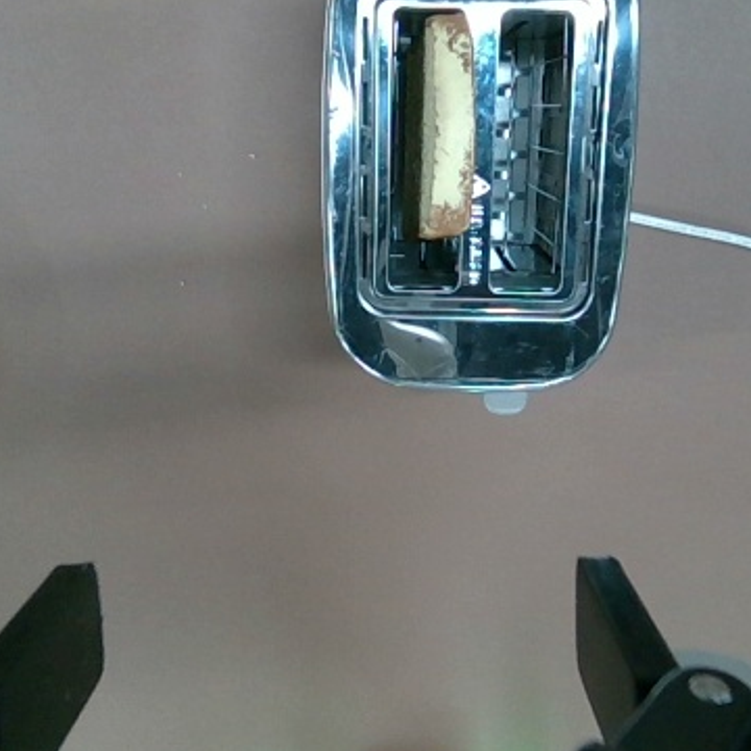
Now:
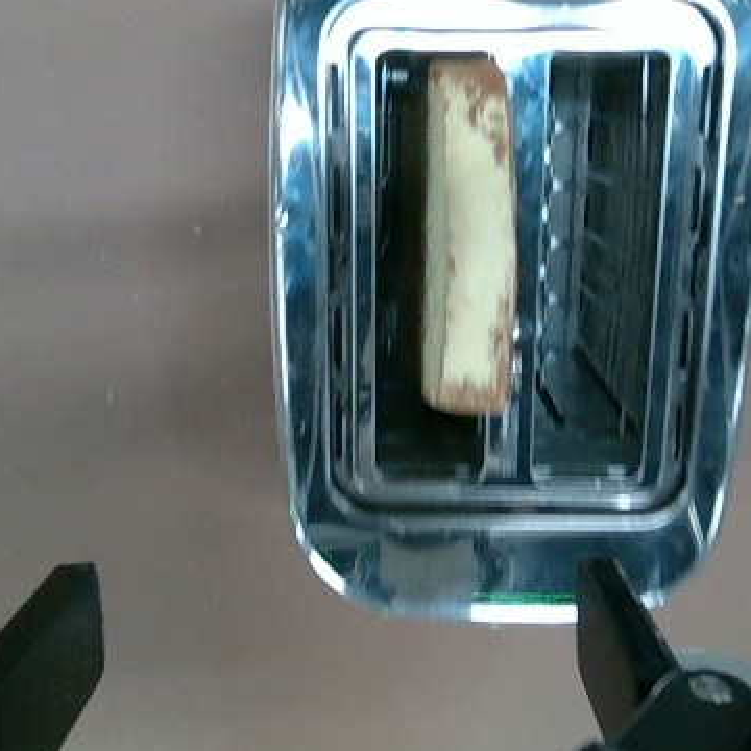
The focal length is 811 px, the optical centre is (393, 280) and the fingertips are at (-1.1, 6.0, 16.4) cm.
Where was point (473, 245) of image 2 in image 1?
[450, 119]
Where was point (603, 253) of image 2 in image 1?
[551, 163]
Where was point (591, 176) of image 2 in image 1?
[543, 110]
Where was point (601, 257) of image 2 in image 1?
[550, 167]
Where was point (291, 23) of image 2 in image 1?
out of view
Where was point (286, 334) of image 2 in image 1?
[331, 191]
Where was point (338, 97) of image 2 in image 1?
[368, 38]
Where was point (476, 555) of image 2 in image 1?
[453, 340]
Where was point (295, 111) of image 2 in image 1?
[340, 47]
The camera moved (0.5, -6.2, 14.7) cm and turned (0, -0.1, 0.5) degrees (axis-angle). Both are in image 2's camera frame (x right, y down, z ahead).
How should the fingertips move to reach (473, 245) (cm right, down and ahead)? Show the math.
Match in image 1: (450, 119)
Lens distortion: small
Corrected for the turn = (450, 119) rotated by (0, 0.1, -0.5) degrees = (450, 118)
Disparity in y = 118 - 245 = -127 px
Pixels from centre = 118 - 280 = -162 px
Depth = (focal length * move down - pixels from centre * move ahead) / disparity = (811 * (-6.2) - (-162) * 14.7) / (-127) = (-5028.2 - (-2381.4)) / (-127) = -2646.8 / (-127) = 20.8 cm
Right of the camera = (x - centre x) * depth / focal length = (473 - 393) * 20.8 / 811 = 2.1 cm
Down from the camera = (y - centre y) * depth / focal length = (245 - 280) * 20.8 / 811 = -0.9 cm
Offset = (right, down, depth) - fingertips = (2.1, -0.9, 20.8) - (-1.1, 6.0, 16.4) = (3.2, -6.9, 4.4) cm
Between the fingers? no
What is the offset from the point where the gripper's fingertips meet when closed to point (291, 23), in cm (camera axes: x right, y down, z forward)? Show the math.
Match in image 1: out of view, so can't triangulate
Depth ~ 24.0 cm
Right of the camera = (x - centre x) * depth / focal length = (291 - 393) * 24.0 / 811 = -3.0 cm
Down from the camera = (y - centre y) * depth / focal length = (23 - 280) * 24.0 / 811 = -7.6 cm
Offset = (right, down, depth) - fingertips = (-3.0, -7.6, 24.0) - (-1.1, 6.0, 16.4) = (-1.9, -13.6, 7.6) cm
Between the fingers? no
